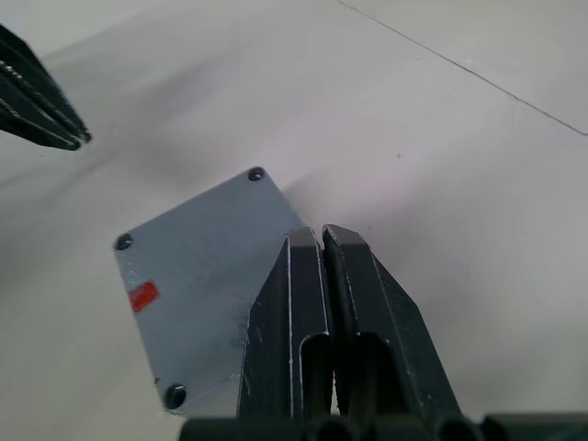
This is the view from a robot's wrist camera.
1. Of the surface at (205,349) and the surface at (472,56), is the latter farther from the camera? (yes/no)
Yes.
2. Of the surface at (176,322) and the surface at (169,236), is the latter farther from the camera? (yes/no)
Yes.
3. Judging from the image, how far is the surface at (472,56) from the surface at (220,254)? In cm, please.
About 23.4 cm.
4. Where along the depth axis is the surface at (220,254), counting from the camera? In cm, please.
About 13.7 cm.
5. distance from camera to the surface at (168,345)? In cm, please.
About 11.9 cm.
